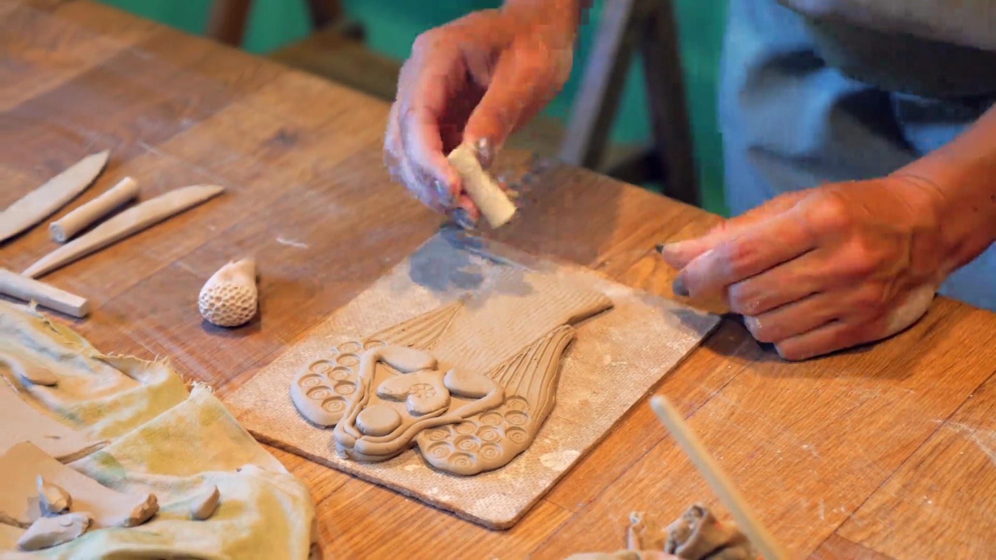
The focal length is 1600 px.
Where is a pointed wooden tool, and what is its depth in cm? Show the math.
Pixel: (124, 226)
Edge pixels: (23, 274), (222, 186)
Apparent size = √((222 - 23)² + (274 - 186)²) = 218 px
Real size ≈ 11.8 cm
Depth = focal length · real size / apparent size = 1600 · 11.8 / 218 = 86.6 cm
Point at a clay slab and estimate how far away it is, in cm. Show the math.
Pixel: (580, 395)
Edge pixels: (229, 407), (715, 324)
Apparent size = √((715 - 229)² + (407 - 324)²) = 493 px
Real size ≈ 23.4 cm
Depth = focal length · real size / apparent size = 1600 · 23.4 / 493 = 75.9 cm
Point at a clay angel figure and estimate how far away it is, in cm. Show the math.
Pixel: (449, 379)
Edge pixels: (315, 423), (610, 304)
Apparent size = √((610 - 315)² + (423 - 304)²) = 318 px
Real size ≈ 14.9 cm
Depth = focal length · real size / apparent size = 1600 · 14.9 / 318 = 75.0 cm
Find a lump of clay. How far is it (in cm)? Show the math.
Pixel: (55, 530)
Edge pixels: (17, 543), (93, 517)
Apparent size = √((93 - 17)² + (543 - 517)²) = 80 px
Real size ≈ 3.3 cm
Depth = focal length · real size / apparent size = 1600 · 3.3 / 80 = 66.0 cm
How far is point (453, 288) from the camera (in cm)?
81.3
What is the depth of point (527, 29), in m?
0.873
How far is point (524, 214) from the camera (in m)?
0.873
